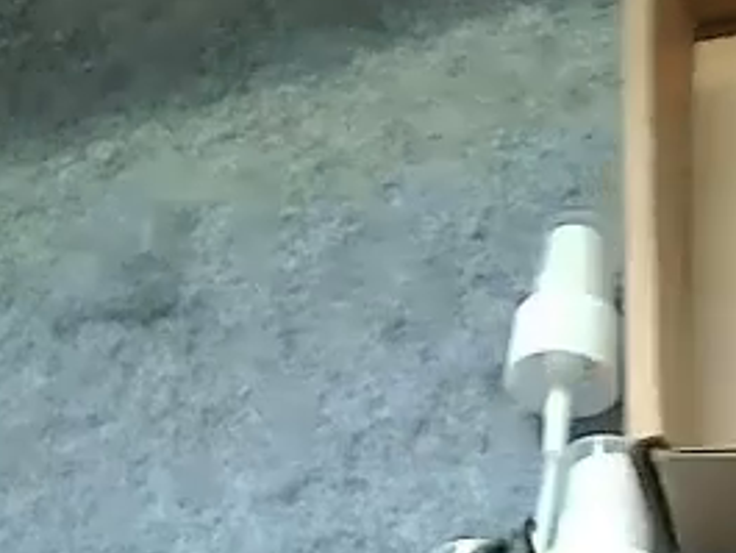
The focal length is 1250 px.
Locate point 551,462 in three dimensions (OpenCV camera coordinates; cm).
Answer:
(3.5, 3.6, 23.8)

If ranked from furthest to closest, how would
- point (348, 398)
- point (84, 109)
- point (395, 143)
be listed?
point (84, 109)
point (395, 143)
point (348, 398)

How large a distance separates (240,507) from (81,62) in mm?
168

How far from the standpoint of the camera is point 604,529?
8.59 inches

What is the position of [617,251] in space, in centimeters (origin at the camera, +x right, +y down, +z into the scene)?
(5.6, -0.6, 27.7)

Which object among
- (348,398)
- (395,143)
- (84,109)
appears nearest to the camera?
(348,398)

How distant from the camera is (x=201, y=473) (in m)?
0.277

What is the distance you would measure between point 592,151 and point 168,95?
126mm

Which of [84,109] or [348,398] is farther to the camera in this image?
[84,109]

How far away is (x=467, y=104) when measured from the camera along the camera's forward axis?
1.061ft

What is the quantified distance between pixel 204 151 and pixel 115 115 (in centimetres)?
3.5

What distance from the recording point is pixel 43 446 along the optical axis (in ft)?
0.976

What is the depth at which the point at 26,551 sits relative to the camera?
0.280 metres

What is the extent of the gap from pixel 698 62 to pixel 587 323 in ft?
0.302

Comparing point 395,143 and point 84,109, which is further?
point 84,109

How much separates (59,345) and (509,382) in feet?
0.392

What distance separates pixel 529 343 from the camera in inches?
9.67

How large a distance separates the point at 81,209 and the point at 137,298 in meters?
0.039

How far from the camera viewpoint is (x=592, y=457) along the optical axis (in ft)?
0.760

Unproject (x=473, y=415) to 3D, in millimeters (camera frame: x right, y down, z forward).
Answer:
(22, 29, 263)

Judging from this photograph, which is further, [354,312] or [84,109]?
[84,109]

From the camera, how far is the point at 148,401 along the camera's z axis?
29.5cm

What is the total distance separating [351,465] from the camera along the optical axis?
26.6 cm
